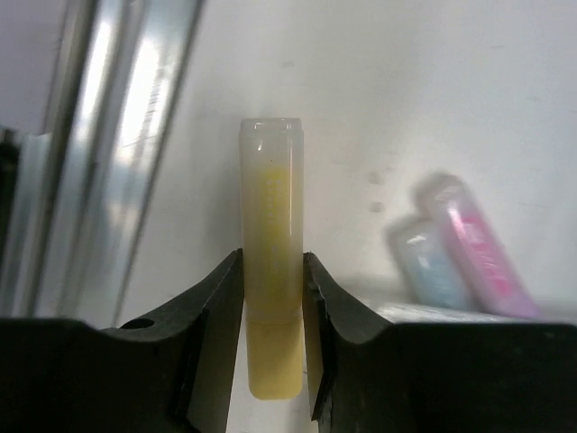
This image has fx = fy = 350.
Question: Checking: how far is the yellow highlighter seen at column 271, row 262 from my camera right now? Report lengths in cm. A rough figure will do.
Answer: Depth: 13 cm.

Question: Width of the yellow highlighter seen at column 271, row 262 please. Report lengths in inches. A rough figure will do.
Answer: Around 1 in across.

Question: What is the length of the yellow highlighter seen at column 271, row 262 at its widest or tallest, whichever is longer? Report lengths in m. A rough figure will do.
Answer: Approximately 0.11 m.

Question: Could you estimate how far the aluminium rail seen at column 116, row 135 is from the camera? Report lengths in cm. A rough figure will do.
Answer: The aluminium rail seen at column 116, row 135 sits about 16 cm away.

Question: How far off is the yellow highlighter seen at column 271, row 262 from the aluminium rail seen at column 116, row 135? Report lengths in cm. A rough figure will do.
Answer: Straight line: 9 cm.

